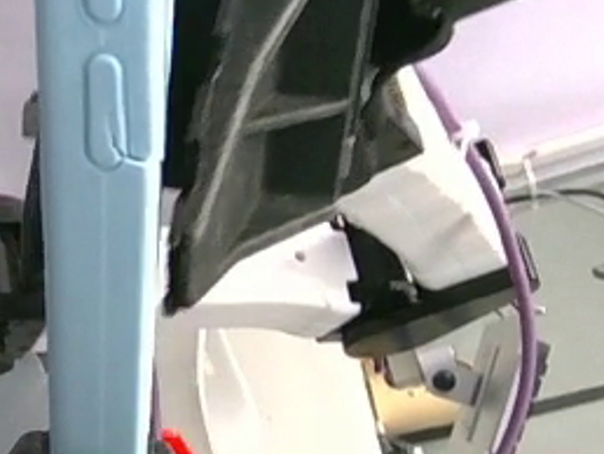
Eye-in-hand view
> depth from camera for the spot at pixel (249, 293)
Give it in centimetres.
About 53.2cm.
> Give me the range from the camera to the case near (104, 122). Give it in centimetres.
About 9.4cm.
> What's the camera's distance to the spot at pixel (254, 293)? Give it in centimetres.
About 53.3cm.
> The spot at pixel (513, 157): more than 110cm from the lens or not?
No.
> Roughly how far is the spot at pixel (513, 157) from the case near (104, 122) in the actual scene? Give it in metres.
About 0.756m.
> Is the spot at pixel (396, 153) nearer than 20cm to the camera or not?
No.
